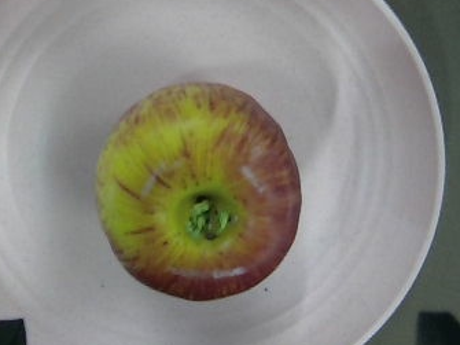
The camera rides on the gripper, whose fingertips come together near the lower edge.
Operator: How far must the end effector move forward until its tips are level with the apple at pixel (199, 191)?
Robot: Approx. 1.6 in.
Operator: If the end effector should aim straight at the apple at pixel (199, 191), what in-plane move is needed?
Robot: Approximately 0.1 in left and 1.0 in up.
